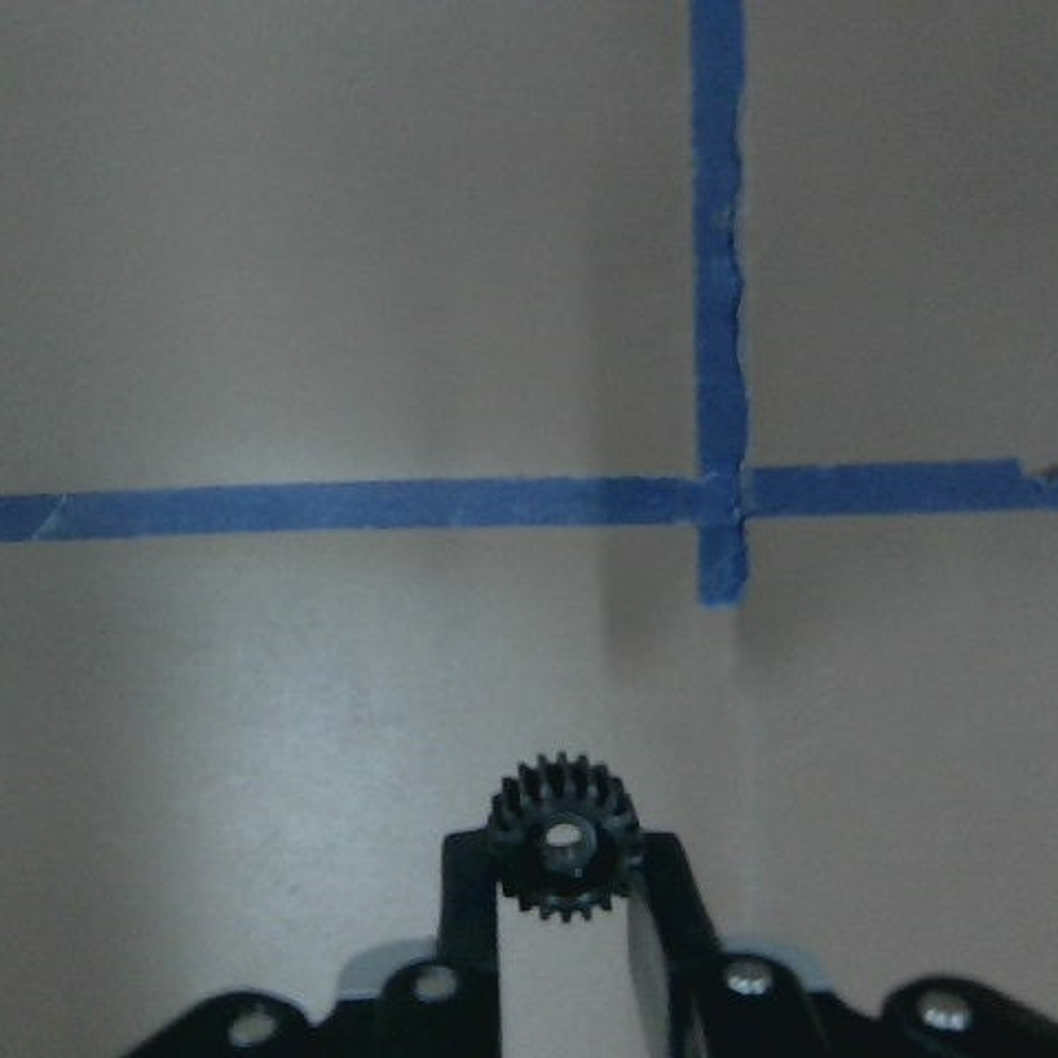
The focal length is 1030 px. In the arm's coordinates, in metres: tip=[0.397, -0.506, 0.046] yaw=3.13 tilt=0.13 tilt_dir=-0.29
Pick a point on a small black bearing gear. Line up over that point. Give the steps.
Small black bearing gear: pixel (565, 836)
Going straight down, the gripper lands at: (560, 898)
Error right in the picture ≈ 0.001 m
Error up in the picture ≈ 0.009 m
Picture right, in the arm's axes = (cos(yaw), sin(yaw)) = (cos(3.13), sin(3.13)) = (-1.000, 0.012)
Picture up, in the arm's axes = (-sin(yaw), cos(yaw)) = (-0.012, -1.000)
Move = error right × picture right + error up × picture up = 0.001 × (-1.000, 0.012) + 0.009 × (-0.012, -1.000) = (-0.001, -0.009) m
Goal = tip + move = (0.397, -0.506) + (-0.001, -0.009) = (0.396, -0.515) m
Length of the move = √((-0.001)² + (-0.009)²) = 0.009 m
Already lined up (within 0.02 m)? 0.009 < 0.02, so yes
